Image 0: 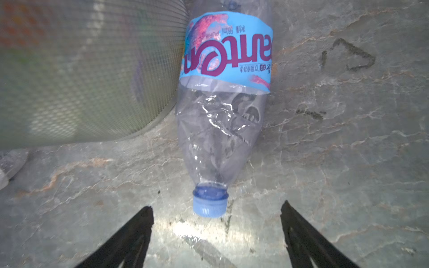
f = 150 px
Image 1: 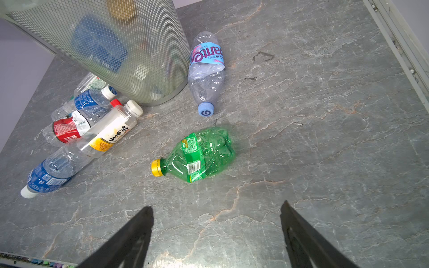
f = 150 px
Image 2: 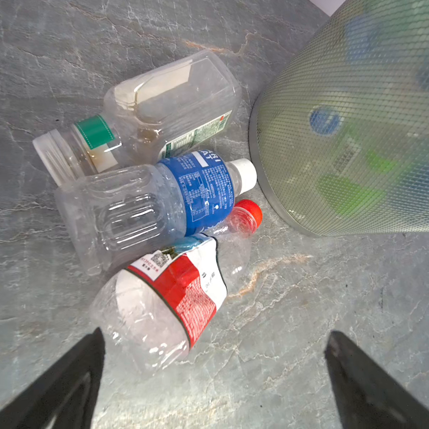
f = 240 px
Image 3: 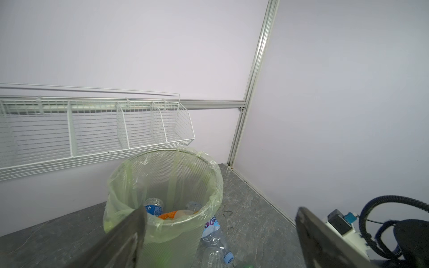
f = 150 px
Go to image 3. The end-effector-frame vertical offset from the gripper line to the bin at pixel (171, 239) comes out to 22 centimetres down.
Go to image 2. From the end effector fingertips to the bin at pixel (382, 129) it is 18 centimetres.
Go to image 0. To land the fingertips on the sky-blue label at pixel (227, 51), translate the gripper 1 centimetre right, 9 centimetres up and 7 centimetres forward.
